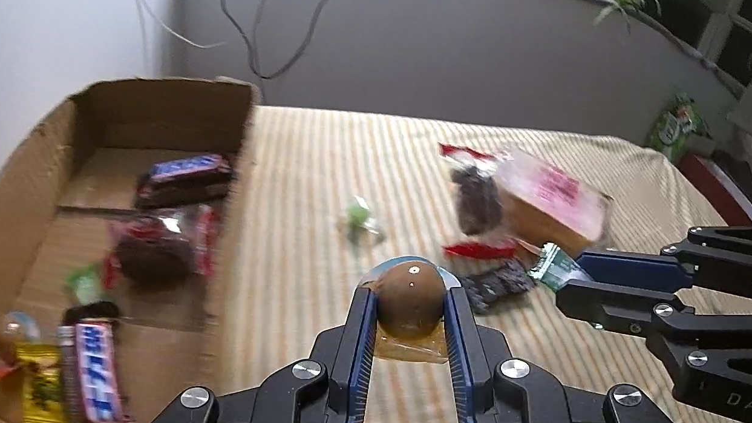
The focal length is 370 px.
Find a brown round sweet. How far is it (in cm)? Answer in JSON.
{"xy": [409, 291], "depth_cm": 11.9}
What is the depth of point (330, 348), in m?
0.090
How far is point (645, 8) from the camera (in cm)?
136.0
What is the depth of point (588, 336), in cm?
22.5
